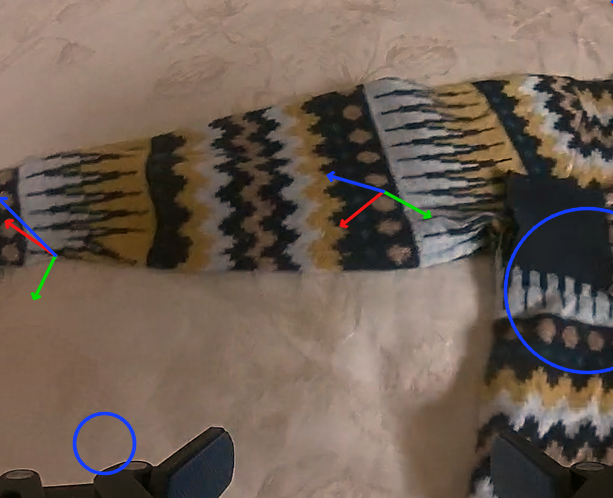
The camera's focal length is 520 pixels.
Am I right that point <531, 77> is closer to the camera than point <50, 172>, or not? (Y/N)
N
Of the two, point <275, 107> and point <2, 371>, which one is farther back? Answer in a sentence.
Point <275, 107> is further away.
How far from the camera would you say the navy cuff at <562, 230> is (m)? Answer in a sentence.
Its depth is about 0.265m.
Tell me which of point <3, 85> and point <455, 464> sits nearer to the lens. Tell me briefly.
Point <455, 464>, it seems.
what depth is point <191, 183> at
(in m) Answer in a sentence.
Point <191, 183> sits about 0.284m away.
